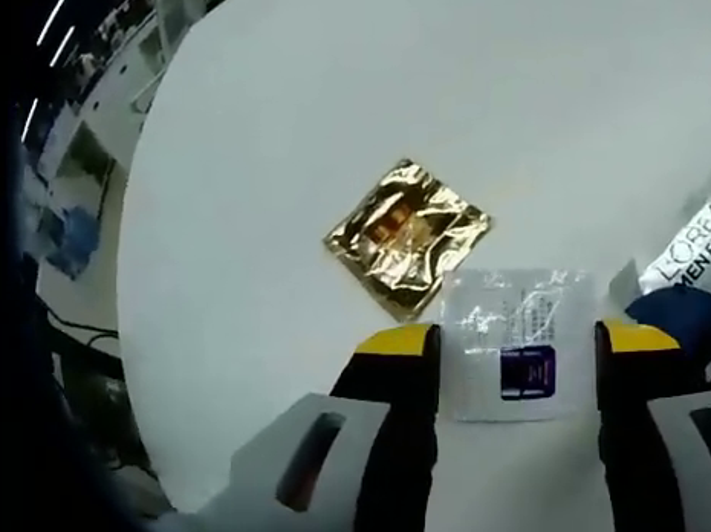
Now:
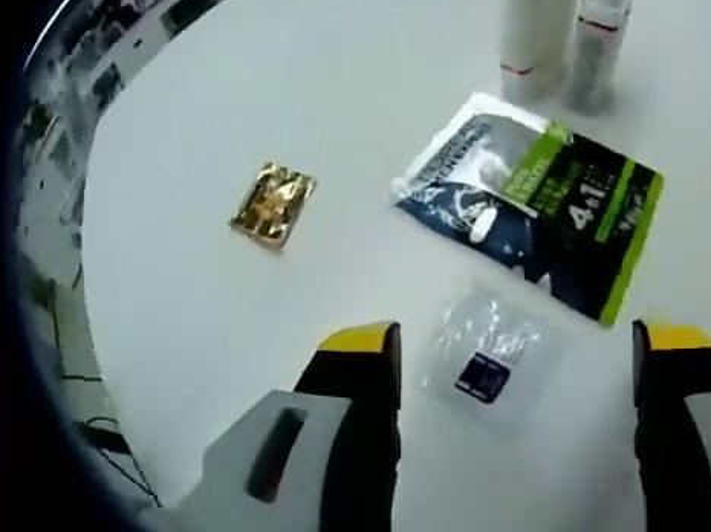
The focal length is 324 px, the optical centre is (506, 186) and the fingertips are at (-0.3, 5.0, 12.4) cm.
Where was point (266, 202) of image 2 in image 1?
[398, 229]
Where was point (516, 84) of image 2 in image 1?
out of view
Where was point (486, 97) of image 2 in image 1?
out of view
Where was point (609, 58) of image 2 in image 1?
out of view
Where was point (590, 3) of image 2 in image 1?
out of view
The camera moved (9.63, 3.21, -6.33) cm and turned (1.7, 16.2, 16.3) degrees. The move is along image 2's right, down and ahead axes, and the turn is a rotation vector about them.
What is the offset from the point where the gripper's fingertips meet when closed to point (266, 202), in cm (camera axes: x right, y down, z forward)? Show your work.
Match in image 1: (398, 229)
Lens distortion: noticeable, but triangulation still works here
Without the rotation = (398, 229) rotated by (-1.7, -16.2, -16.3) degrees = (304, 293)
Shift in y = 293 - 202 = 91 px
Pixels from centre = 293 - 186 = 107 px
Depth = (focal length × move down - pixels from centre × move ahead) / shift = (324 × 3.21 - 107 × (-6.33)) / 91 = (1040.04 - (-677.31)) / 91 = 1717.35 / 91 = 18.9 cm
Right of the camera ≈ -17.6 cm
Down from the camera ≈ 1.1 cm
From the fingertips = (right, down, depth) - fingertips = (-17.6, 1.1, 18.9) - (-0.3, 5.0, 12.4) = (-17.3, -3.9, 6.5) cm
If I closed now, would that point be between the fingertips? no
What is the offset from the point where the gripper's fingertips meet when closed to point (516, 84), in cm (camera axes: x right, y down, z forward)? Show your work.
Match in image 1: out of view, so can't triangulate
Depth ≈ 24.0 cm
Right of the camera ≈ 0.7 cm
Down from the camera ≈ -7.8 cm
From the fingertips = (right, down, depth) - fingertips = (0.7, -7.8, 24.0) - (-0.3, 5.0, 12.4) = (1.0, -12.8, 11.6) cm
If I closed now, would that point be between the fingertips? no
